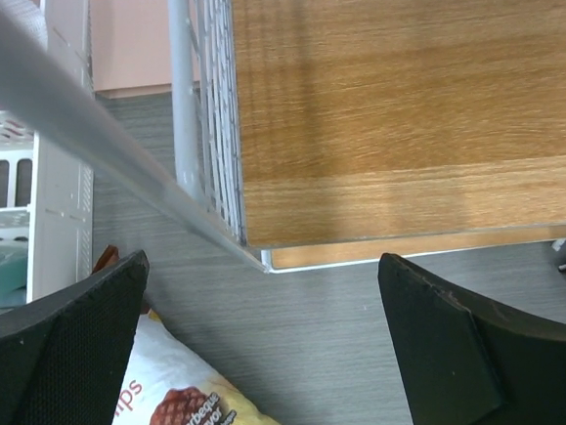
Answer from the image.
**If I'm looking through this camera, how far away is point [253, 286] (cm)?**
36.4 cm or so.

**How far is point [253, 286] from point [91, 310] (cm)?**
approx 27.2 cm

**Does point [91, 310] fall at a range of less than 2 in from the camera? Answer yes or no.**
No

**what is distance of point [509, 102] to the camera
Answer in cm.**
About 13.6 cm.

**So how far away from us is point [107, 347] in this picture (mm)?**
The depth is 107 mm.

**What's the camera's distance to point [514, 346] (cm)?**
Close to 7.0 cm.

